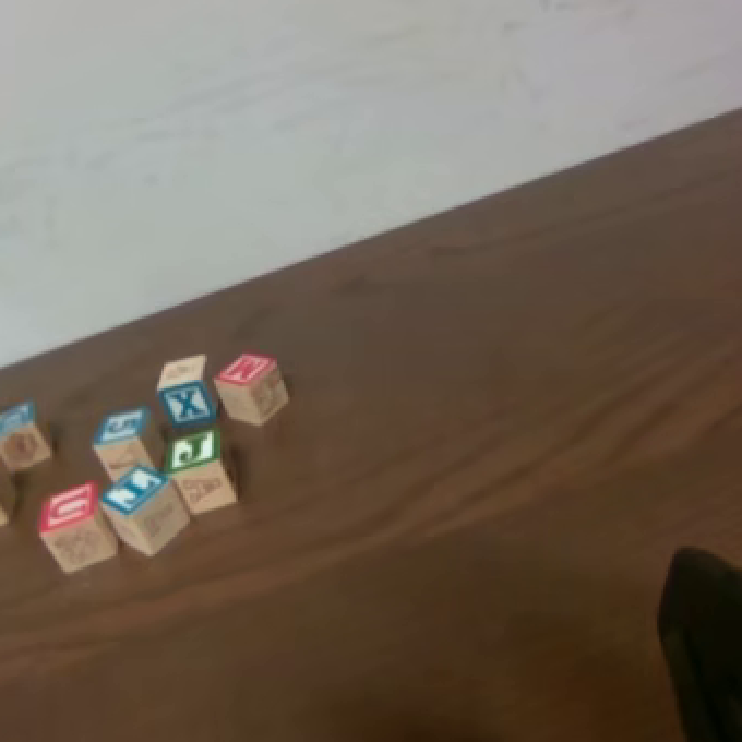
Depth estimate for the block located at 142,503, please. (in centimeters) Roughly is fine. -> Looks like 35 centimeters.
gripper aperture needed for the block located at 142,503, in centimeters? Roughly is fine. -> It measures about 4 centimeters.
